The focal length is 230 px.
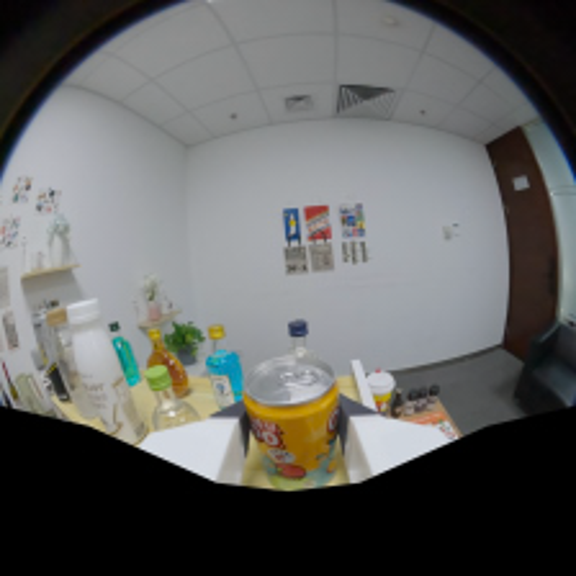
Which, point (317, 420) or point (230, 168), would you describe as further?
point (230, 168)

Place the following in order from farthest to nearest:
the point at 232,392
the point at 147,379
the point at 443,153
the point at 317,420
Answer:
the point at 443,153 → the point at 232,392 → the point at 147,379 → the point at 317,420

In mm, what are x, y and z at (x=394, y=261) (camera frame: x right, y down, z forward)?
(919, -247, 1778)

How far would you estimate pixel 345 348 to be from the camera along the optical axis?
194.0 centimetres

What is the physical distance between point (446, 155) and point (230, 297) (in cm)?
263.1

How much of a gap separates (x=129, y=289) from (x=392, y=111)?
2615 mm

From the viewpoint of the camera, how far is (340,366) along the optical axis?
1.97 meters

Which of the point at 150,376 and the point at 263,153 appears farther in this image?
the point at 263,153

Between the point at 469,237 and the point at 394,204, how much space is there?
35.47 inches

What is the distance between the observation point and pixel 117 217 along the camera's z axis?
3.547ft

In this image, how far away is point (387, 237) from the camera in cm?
175.9

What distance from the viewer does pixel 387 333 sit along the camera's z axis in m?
1.88

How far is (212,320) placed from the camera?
2053 mm

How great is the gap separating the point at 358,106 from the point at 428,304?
1928 millimetres

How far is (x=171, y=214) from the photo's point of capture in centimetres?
170.0

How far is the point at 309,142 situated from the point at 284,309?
1.54 m

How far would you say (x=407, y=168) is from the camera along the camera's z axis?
1.63 m

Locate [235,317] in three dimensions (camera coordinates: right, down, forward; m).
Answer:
(-0.486, 0.258, 2.019)

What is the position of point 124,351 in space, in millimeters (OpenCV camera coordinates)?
(-243, 92, 259)

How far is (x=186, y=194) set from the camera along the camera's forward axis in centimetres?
191.6

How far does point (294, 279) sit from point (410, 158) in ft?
5.30

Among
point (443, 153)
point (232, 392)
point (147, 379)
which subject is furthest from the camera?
point (443, 153)

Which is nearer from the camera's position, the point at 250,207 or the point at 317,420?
the point at 317,420
